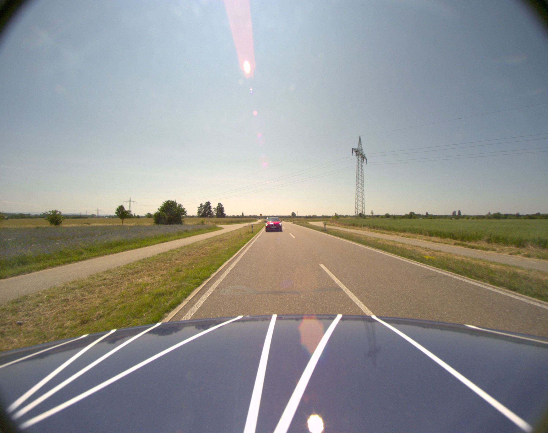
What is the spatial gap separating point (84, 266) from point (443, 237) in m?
20.4

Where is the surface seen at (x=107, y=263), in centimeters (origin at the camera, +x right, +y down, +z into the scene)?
(-719, 190, 824)

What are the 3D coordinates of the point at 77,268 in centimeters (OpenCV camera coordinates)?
(-762, 192, 741)

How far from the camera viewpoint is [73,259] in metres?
8.40

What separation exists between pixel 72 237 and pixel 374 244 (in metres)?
23.1

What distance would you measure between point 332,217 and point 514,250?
49.9m

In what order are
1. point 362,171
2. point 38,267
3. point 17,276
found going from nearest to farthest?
point 17,276 → point 38,267 → point 362,171

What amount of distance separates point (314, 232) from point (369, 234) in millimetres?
4956

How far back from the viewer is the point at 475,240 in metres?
11.4

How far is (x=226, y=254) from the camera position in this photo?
8690 mm

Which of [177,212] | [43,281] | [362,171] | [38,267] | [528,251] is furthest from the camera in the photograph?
[362,171]

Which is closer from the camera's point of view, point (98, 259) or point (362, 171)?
point (98, 259)

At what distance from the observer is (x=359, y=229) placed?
22.9 meters

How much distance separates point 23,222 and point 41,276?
66.4 meters

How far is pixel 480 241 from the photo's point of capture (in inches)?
434

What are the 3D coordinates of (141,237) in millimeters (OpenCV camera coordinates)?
(-9748, 1375, 14021)

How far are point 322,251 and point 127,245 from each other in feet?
39.3

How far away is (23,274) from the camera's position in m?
6.35

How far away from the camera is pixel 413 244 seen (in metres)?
12.0

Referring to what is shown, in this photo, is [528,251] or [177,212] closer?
[528,251]

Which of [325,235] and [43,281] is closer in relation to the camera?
[43,281]

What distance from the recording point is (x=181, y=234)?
19175 millimetres

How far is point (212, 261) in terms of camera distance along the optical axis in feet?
24.6
